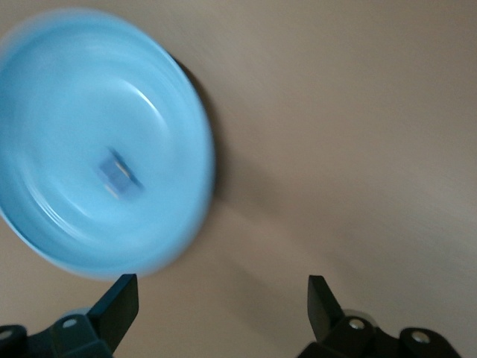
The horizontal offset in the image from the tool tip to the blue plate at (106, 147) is 10.0 centimetres left.
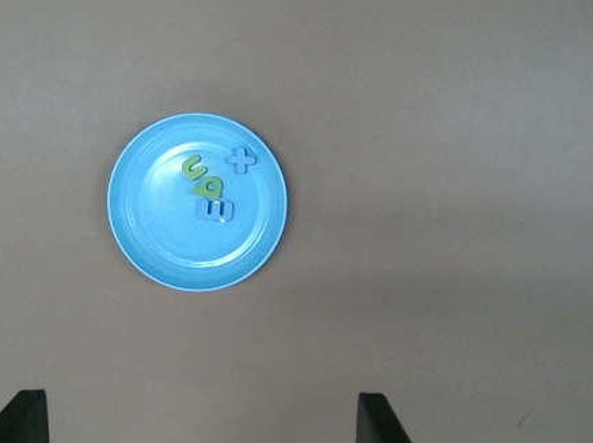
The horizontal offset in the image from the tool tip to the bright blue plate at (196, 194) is 3.5 centimetres left.
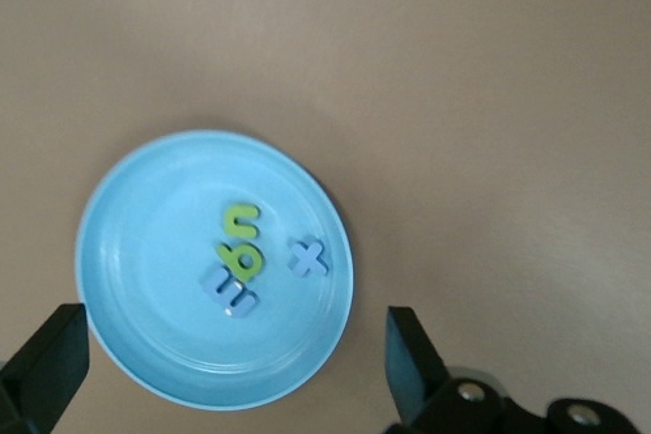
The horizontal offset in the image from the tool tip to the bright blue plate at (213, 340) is 3.1 centimetres left.
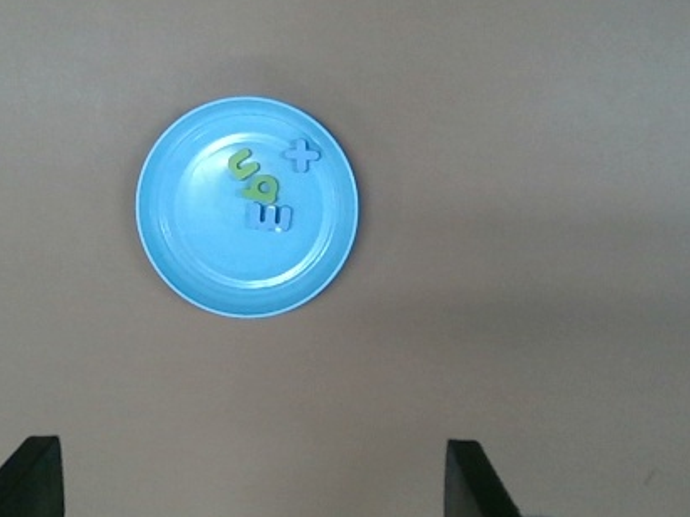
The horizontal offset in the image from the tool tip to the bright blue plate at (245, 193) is 3.5 centimetres left.
